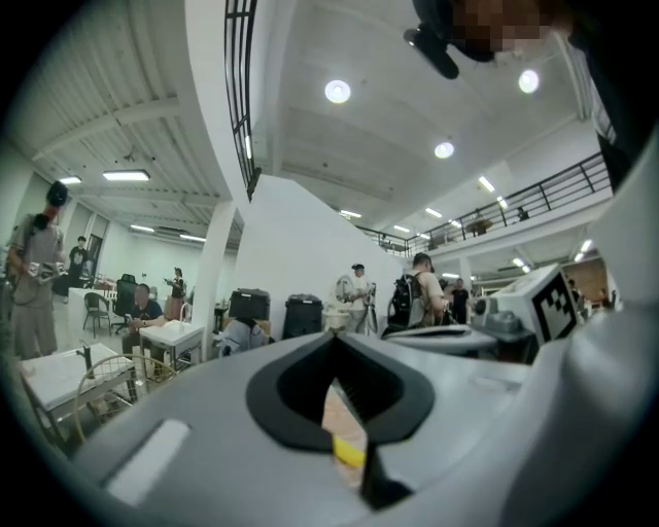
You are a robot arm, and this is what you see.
Input: The point at x=249, y=280 to the point at x=269, y=253, how far (feet)?
Output: 2.1ft
Input: From the camera, how far is the point at x=269, y=253 (feet)?
Output: 9.6ft
Input: what is distance of the point at x=315, y=235 to the camera
Report lengths in feet.
Output: 11.0ft
Input: The point at x=293, y=196 — depth (feet)?
Output: 11.1ft
Input: Depth of the point at x=441, y=150 from the viewer (feet)?
Output: 10.4ft
Input: How far into the scene is the point at x=249, y=280, counting from the camera (feet)?
Output: 8.8ft
Input: From this vantage point, how far off is the point at x=284, y=118 (feet)?
Output: 11.8ft
Input: How far back from the lens is the point at x=403, y=177 (feet)?
Output: 18.6ft
